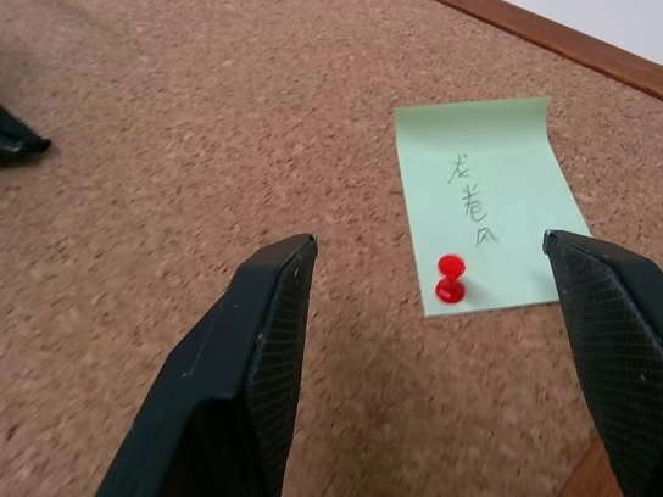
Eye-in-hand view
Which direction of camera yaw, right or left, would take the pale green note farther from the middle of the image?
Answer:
Left.
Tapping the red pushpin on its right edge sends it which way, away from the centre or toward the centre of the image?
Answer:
Toward the centre.
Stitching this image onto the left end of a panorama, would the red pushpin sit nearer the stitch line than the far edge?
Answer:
Yes.
